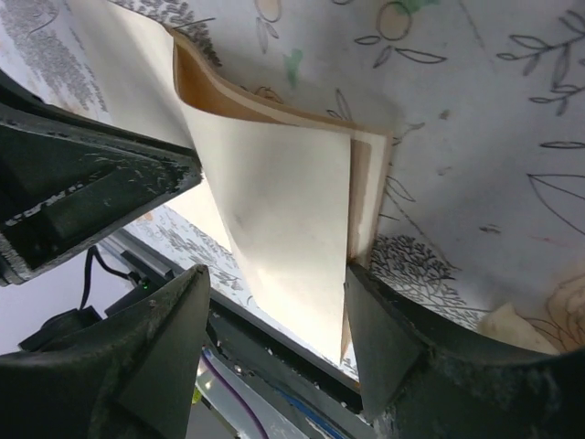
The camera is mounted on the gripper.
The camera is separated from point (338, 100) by 0.110 metres.
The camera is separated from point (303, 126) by 0.124 metres.
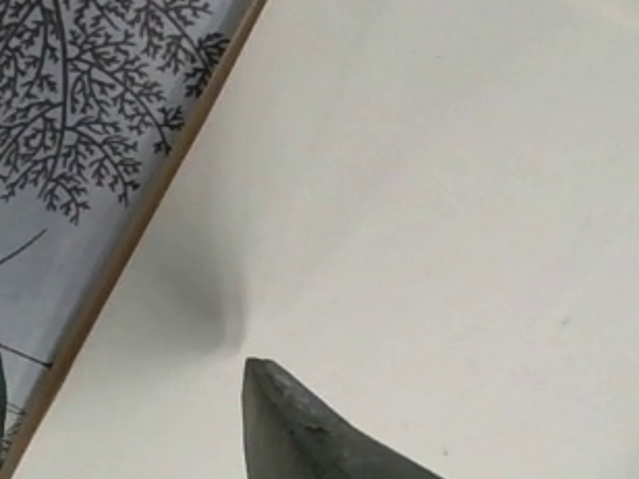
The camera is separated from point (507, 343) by 0.192 metres.
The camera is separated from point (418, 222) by 0.158 metres.
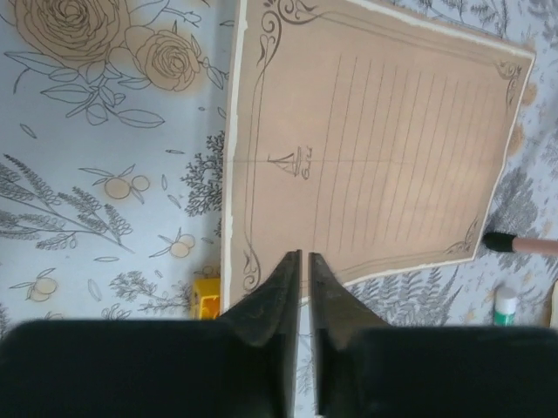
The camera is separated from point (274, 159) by 0.209 metres.
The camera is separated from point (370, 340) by 0.032 metres.
